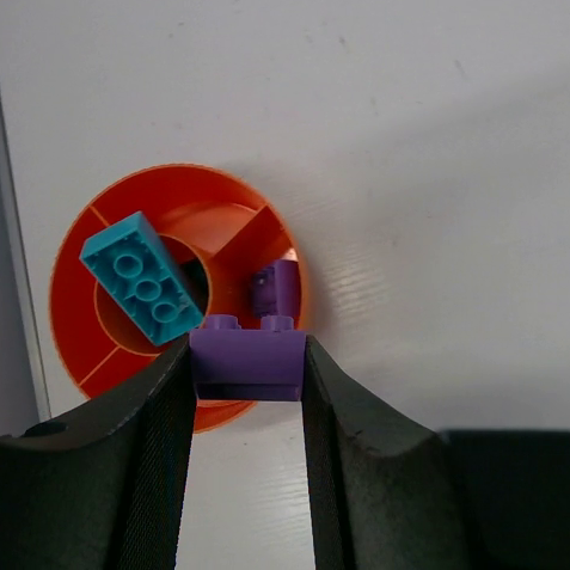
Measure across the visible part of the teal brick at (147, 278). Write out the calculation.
Actual size: about 3.5 cm
Endpoints: (115, 300), (174, 261)
Apparent size = sqrt((174 - 115)^2 + (300 - 261)^2) = 71 px
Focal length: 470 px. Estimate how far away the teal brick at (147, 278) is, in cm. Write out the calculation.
Distance from the camera = focal length * actual size / apparent size = 470 * 3.5 / 71 = 23.2 cm
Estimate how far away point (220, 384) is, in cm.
13.2
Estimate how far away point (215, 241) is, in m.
0.323
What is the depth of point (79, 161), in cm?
39.1
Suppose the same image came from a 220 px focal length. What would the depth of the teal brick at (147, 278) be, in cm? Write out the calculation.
Distance from the camera = focal length * actual size / apparent size = 220 * 3.5 / 71 = 10.8 cm
